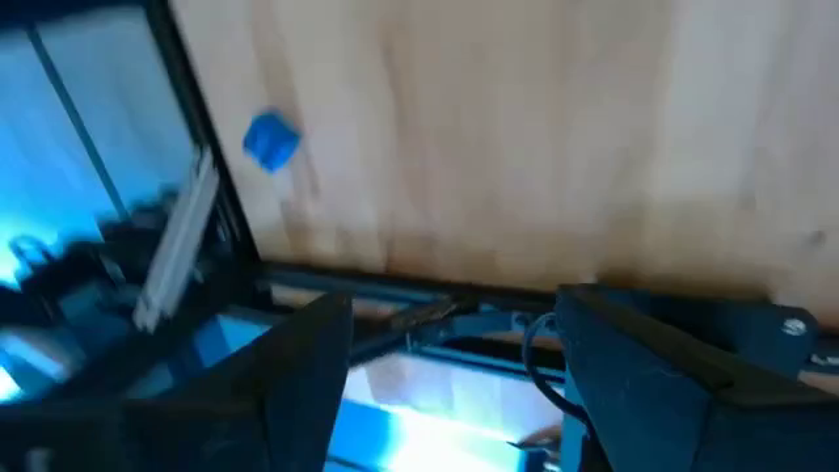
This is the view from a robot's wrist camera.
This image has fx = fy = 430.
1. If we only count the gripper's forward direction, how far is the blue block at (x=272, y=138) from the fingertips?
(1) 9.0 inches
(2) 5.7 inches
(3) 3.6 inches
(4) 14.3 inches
1
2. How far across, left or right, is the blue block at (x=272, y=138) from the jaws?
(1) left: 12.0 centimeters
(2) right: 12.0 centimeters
1
